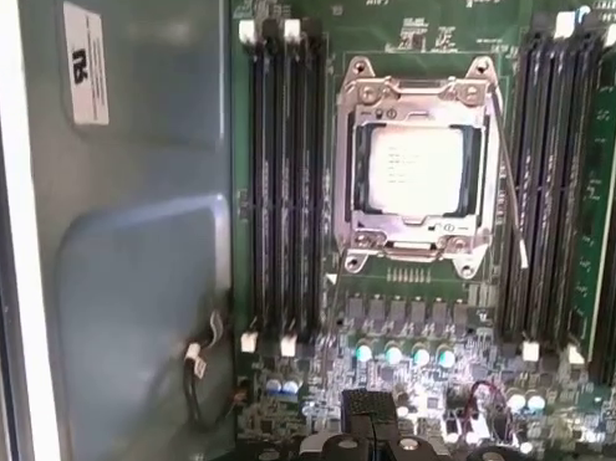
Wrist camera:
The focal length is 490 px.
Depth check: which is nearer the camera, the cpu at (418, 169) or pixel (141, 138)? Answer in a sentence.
Of the two, the cpu at (418, 169) and pixel (141, 138), the one nearest the camera is pixel (141, 138).

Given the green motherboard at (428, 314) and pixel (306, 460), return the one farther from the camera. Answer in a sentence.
When the green motherboard at (428, 314) and pixel (306, 460) are compared by camera distance, the farther is the green motherboard at (428, 314).

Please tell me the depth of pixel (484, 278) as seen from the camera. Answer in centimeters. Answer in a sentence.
Pixel (484, 278) sits 23.7 centimeters from the camera.

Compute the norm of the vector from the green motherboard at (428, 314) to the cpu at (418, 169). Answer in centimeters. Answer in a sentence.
The green motherboard at (428, 314) and the cpu at (418, 169) sit about 7.2 centimeters from each other.

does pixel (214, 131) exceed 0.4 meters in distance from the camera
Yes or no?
No

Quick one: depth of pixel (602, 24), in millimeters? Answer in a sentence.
The estimated depth of pixel (602, 24) from the camera is 198 millimeters.

